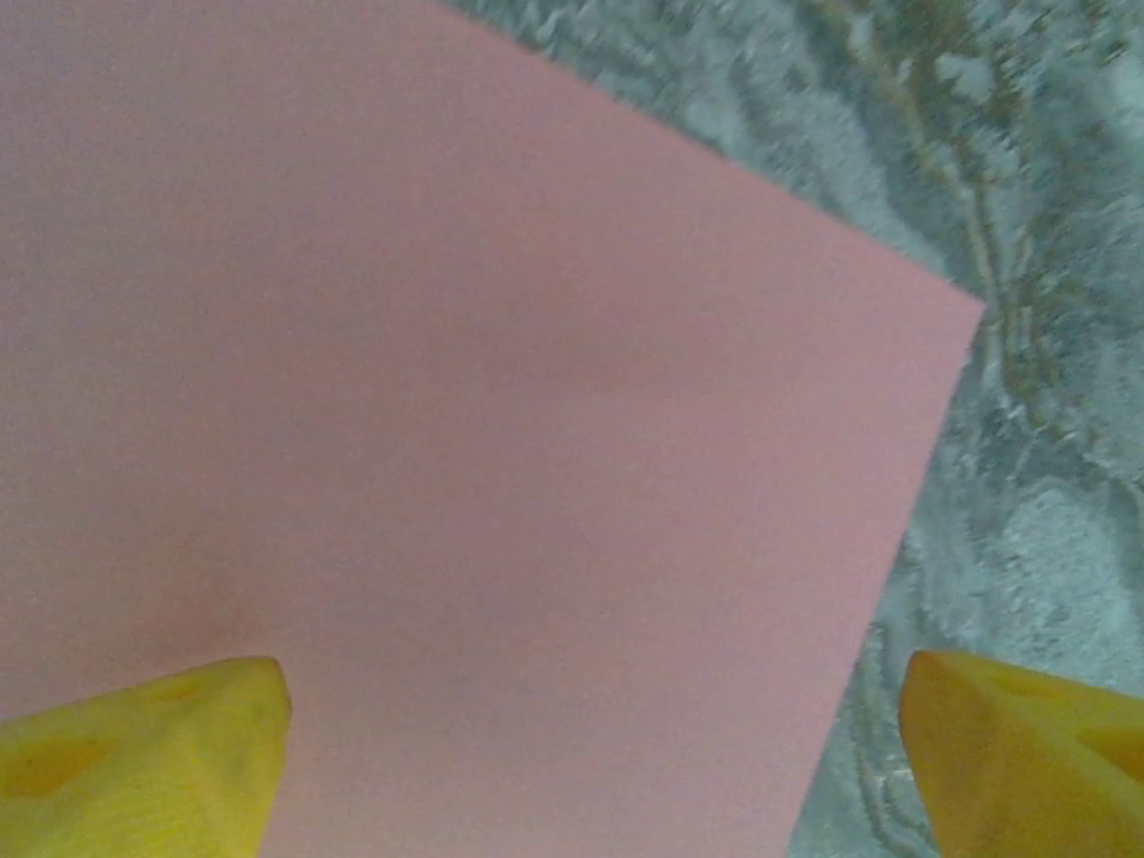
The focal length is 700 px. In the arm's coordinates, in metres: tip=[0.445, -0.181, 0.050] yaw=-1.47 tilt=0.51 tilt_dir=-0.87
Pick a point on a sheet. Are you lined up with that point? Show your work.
Sheet: pixel (447, 410)
Where the gripper would land: (514, 606)
Error right in the image ≈ -0.011 m
Error up in the image ≈ 0.035 m
Image right, in the arm's axes = (cos(yaw), sin(yaw)) = (cos(-1.47), sin(-1.47)) = (0.101, -0.995)
Image up, in the arm's axes = (-sin(yaw), cos(yaw)) = (0.995, 0.101)
Move = error right × image right + error up × image up = -0.011 × (0.101, -0.995) + 0.035 × (0.995, 0.101) = (0.034, 0.014) m
Target = tip + move = (0.445, -0.181) + (0.034, 0.014) = (0.479, -0.167) m
Length of the move = √(0.034² + 0.014²) = 0.037 m
Lined up (within 0.02 m)? 0.037 ≥ 0.02, so no
